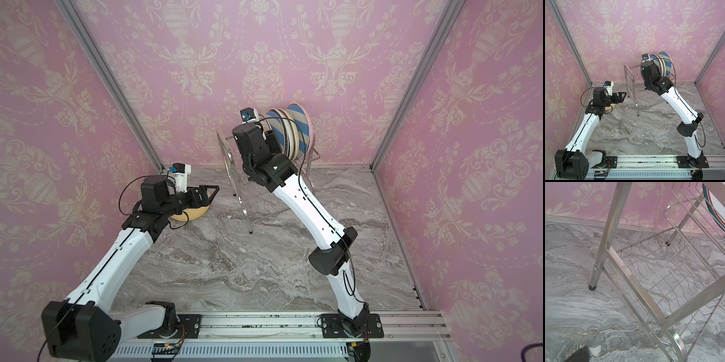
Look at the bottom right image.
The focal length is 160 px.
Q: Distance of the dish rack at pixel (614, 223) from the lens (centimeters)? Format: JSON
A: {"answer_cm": 24.3}
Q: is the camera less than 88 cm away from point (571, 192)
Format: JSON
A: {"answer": true}
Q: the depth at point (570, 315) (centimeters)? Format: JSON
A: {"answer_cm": 35.9}
